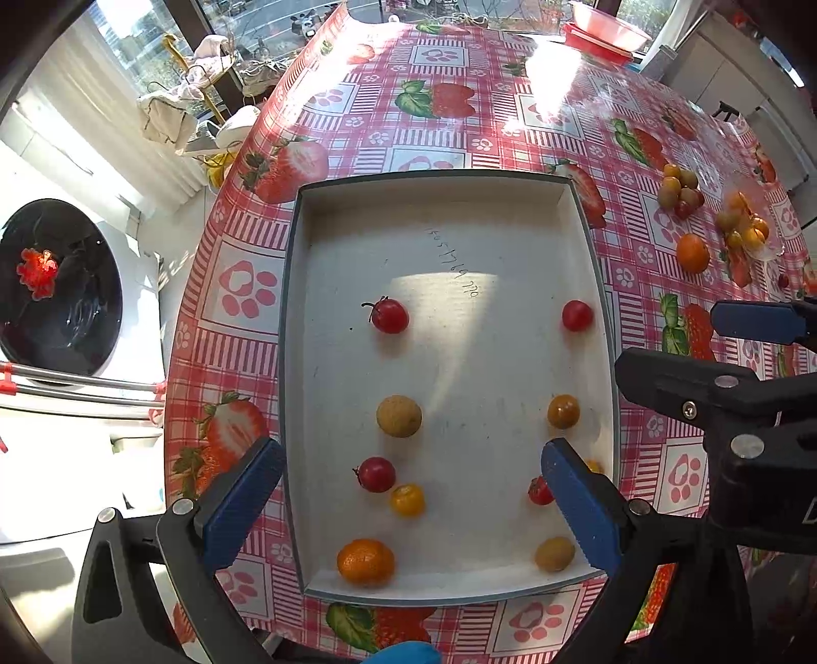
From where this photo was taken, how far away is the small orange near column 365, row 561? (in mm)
about 162 mm
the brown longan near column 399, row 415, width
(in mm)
about 28 mm
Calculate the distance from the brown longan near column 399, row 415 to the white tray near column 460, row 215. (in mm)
about 155 mm
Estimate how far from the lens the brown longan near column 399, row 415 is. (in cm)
about 18.2 cm
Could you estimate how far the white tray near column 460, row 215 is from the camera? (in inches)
about 8.9 in
